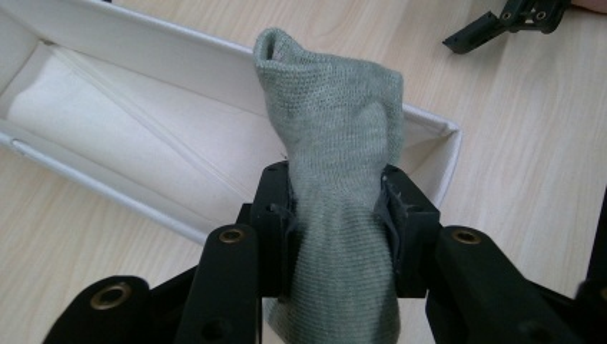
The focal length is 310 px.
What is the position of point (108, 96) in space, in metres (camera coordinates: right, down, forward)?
(-0.187, -0.072, 0.295)

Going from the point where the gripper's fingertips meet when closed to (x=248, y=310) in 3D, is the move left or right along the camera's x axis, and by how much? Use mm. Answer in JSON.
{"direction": "left", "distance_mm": 19}

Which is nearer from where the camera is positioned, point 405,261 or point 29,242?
point 405,261

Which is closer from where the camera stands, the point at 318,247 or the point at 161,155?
the point at 318,247

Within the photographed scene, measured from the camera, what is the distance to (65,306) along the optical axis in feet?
0.823

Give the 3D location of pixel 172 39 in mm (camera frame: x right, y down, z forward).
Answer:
(-87, -88, 204)

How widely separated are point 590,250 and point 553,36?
179mm

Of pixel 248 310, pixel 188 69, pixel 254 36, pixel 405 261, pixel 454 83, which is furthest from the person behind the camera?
pixel 254 36

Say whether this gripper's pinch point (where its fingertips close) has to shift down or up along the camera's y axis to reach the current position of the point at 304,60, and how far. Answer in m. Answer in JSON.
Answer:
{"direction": "up", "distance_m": 0.041}

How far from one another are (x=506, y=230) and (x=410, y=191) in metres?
0.189

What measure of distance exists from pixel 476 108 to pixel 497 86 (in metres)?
0.028

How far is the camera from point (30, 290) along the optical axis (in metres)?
0.259

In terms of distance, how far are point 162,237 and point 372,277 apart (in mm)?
225

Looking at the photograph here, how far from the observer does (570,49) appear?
0.261 metres

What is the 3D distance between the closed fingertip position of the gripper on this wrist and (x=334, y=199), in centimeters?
2.4

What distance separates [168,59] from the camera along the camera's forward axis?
0.239 m

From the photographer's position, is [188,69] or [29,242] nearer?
[188,69]

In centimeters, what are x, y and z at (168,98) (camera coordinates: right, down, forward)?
(-12.5, -6.9, 28.7)

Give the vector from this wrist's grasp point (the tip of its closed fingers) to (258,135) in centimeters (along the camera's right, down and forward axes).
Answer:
(-4.8, -3.9, 15.2)

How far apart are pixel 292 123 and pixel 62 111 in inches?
12.09

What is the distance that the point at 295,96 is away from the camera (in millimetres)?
94

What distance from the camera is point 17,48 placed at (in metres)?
0.309

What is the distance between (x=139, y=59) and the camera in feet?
0.873

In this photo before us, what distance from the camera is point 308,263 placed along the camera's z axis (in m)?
0.083

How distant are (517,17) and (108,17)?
294mm

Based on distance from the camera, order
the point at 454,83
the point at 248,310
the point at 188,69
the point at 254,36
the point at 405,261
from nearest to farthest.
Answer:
the point at 248,310
the point at 405,261
the point at 188,69
the point at 454,83
the point at 254,36

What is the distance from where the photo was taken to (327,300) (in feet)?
0.258
